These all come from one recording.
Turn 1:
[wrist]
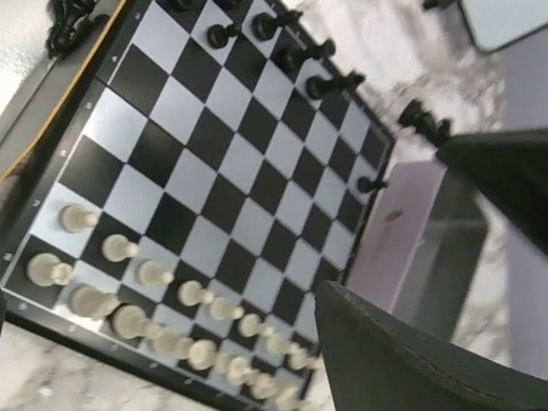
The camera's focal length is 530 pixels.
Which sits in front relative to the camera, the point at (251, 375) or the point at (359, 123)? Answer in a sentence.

It's the point at (251, 375).

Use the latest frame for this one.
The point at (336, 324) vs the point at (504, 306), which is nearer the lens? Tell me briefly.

The point at (336, 324).

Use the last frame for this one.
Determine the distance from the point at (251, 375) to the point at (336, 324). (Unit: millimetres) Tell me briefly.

Approximately 263 mm.

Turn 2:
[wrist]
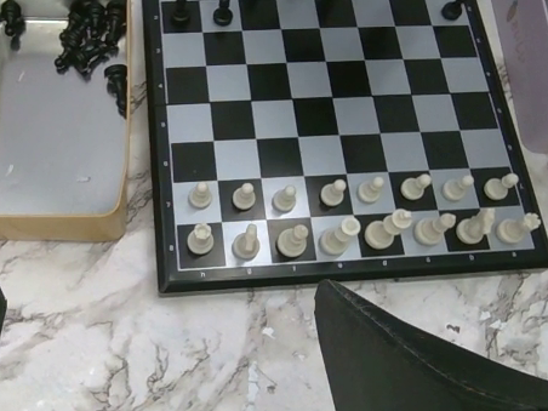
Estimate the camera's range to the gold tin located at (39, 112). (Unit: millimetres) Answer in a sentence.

It's roughly 384 mm from the lens.

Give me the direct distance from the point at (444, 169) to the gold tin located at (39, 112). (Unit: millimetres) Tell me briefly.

Roughly 309 mm in a straight line.

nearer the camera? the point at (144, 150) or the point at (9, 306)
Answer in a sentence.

The point at (9, 306) is nearer.

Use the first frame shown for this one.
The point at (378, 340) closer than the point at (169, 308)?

yes

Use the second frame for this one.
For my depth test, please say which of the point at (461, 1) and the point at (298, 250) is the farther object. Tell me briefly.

the point at (461, 1)

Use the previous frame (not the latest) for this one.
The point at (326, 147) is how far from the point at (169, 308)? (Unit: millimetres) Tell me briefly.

Looks like 190 mm.

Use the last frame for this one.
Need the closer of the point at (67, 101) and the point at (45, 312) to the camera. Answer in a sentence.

That's the point at (45, 312).

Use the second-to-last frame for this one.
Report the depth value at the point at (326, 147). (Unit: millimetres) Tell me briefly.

Estimated at 437 mm.

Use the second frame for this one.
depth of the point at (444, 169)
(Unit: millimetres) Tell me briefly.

Close to 417 mm.

